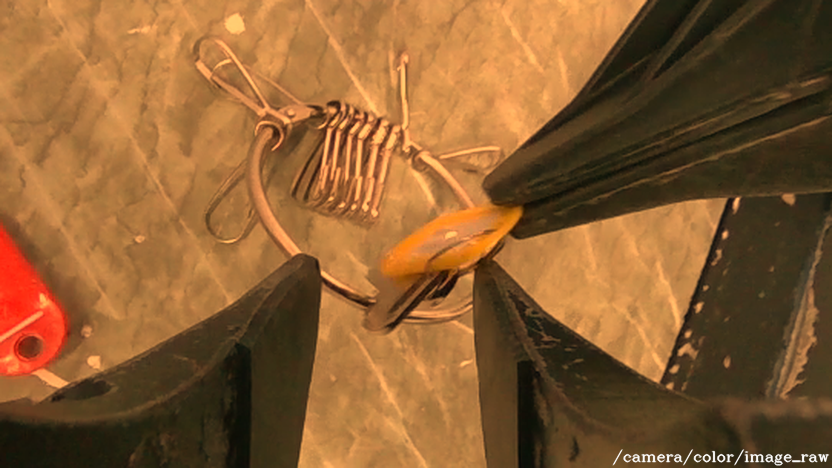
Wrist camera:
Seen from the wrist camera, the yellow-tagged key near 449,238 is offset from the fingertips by 0.5 inches to the right.
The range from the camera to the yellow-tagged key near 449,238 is 5.5 inches.
